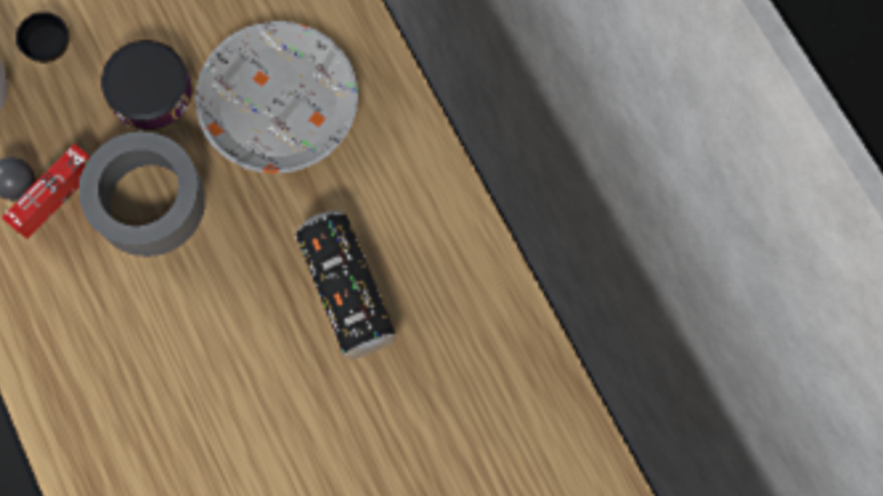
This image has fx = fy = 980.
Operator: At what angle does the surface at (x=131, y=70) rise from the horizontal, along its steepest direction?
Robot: Approximately 0°.
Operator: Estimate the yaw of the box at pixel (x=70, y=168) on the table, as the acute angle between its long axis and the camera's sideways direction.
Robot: Approximately 50°.
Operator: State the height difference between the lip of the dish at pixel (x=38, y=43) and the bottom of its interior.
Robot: Approximately 17mm.
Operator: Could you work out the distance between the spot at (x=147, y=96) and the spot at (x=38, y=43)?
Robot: Approximately 145mm.
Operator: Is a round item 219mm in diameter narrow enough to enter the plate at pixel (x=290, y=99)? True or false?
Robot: False.
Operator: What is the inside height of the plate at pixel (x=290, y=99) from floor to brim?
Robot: Approximately 14mm.
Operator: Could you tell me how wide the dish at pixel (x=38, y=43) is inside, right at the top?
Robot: Approximately 48mm.
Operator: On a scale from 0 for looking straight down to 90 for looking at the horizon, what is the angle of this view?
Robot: Approximately 14°.
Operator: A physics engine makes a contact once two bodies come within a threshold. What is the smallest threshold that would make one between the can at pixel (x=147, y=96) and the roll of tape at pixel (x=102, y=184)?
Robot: Approximately 18mm.
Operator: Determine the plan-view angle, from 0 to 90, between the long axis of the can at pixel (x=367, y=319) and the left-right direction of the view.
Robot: Approximately 67°.
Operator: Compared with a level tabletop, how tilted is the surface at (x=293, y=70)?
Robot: Approximately 0°.
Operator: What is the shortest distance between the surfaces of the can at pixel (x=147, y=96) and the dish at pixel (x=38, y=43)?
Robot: Approximately 51mm.
